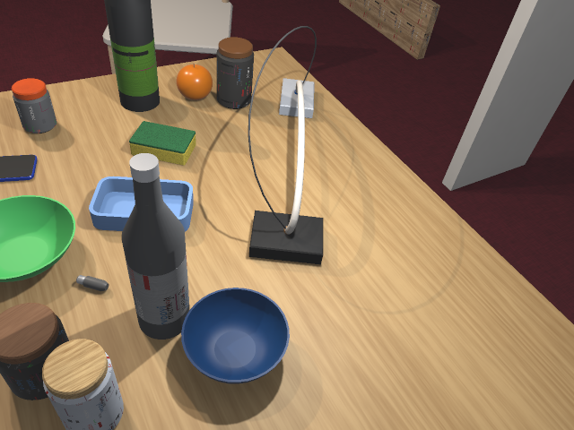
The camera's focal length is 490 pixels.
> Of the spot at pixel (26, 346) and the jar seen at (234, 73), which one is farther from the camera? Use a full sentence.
Of the jar seen at (234, 73) and the spot at pixel (26, 346), the one sitting further away is the jar seen at (234, 73).
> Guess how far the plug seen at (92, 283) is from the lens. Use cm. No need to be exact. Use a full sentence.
The image puts the plug seen at (92, 283) at a depth of 75 centimeters.
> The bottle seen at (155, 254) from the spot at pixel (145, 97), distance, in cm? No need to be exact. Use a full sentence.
Measured point to point, the bottle seen at (155, 254) and the spot at pixel (145, 97) are 61 centimeters apart.
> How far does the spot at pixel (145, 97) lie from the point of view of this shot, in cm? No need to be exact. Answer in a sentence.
The distance between the camera and the spot at pixel (145, 97) comes out to 108 centimeters.
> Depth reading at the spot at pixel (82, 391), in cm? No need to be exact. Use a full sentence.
The spot at pixel (82, 391) has a depth from the camera of 52 centimeters.
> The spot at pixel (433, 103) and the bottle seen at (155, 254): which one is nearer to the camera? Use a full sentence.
Between the bottle seen at (155, 254) and the spot at pixel (433, 103), the nearer to the camera turns out to be the bottle seen at (155, 254).
